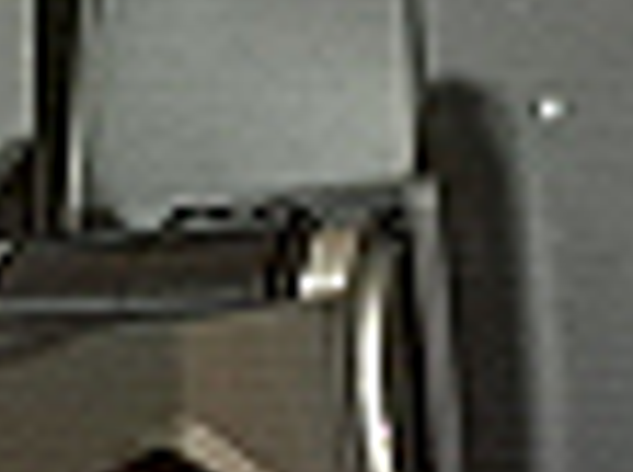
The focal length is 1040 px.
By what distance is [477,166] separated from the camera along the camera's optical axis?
0.406 meters

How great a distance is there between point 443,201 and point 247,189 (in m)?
0.126

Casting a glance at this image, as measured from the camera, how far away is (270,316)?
304 millimetres

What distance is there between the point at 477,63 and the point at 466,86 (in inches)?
0.41

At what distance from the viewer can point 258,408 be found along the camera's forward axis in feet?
0.963

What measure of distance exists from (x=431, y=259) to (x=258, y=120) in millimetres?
153

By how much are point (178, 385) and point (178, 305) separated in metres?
0.057

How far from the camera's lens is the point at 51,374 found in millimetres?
221

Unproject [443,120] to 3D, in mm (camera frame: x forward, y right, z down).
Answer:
(412, 49, -45)

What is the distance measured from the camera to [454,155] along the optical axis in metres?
0.407

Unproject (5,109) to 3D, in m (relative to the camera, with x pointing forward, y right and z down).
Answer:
(0.513, -0.158, -0.064)

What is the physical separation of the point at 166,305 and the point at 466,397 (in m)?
0.124

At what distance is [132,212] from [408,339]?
20.7cm

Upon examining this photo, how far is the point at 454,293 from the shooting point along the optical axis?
38.8 cm

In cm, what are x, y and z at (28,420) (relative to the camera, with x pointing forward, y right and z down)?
(21.3, -6.0, 3.8)

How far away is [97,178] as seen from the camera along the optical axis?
0.524m

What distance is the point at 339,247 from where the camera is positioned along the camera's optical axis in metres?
0.344

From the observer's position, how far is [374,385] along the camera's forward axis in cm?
33.4
